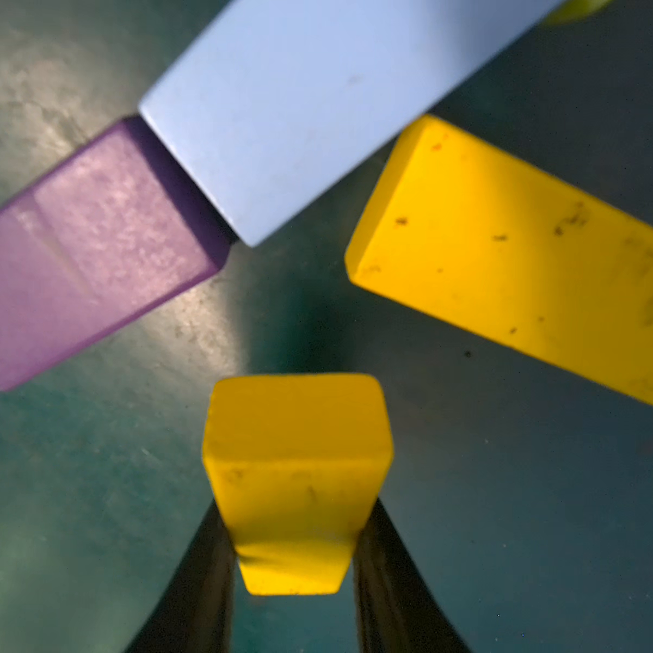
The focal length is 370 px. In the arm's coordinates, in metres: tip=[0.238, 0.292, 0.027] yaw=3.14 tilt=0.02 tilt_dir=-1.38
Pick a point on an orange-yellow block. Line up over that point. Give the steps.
Orange-yellow block: pixel (299, 433)
Going straight down, the gripper lands at: (287, 521)
Gap right in the picture: about 0.002 m
Gap up in the picture: about 0.039 m
Picture right, in the arm's axes = (cos(yaw), sin(yaw)) = (cos(3.14), sin(3.14)) = (-1.000, 0.002)
Picture up, in the arm's axes = (-sin(yaw), cos(yaw)) = (-0.002, -1.000)
Move = gap right * picture right + gap up * picture up = 0.002 * (-1.000, 0.002) + 0.039 * (-0.002, -1.000) = (-0.002, -0.039) m
New position = tip + move = (0.238, 0.292) + (-0.002, -0.039) = (0.236, 0.253) m
Distance to move = sqrt((-0.002)^2 + (-0.039)^2) = 0.039 m
Already lined up (within 0.02 m)? 0.039 >= 0.02, so no
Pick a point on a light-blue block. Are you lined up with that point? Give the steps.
Light-blue block: pixel (299, 80)
Going straight down, the gripper lands at: (287, 521)
Gap right in the picture: about 0.001 m
Gap up in the picture: about 0.093 m
Picture right, in the arm's axes = (cos(yaw), sin(yaw)) = (cos(3.14), sin(3.14)) = (-1.000, 0.002)
Picture up, in the arm's axes = (-sin(yaw), cos(yaw)) = (-0.002, -1.000)
Move = gap right * picture right + gap up * picture up = 0.001 * (-1.000, 0.002) + 0.093 * (-0.002, -1.000) = (-0.001, -0.093) m
New position = tip + move = (0.238, 0.292) + (-0.001, -0.093) = (0.237, 0.199) m
Distance to move = sqrt((-0.001)^2 + (-0.093)^2) = 0.093 m
Lined up (within 0.02 m)? 0.093 >= 0.02, so no
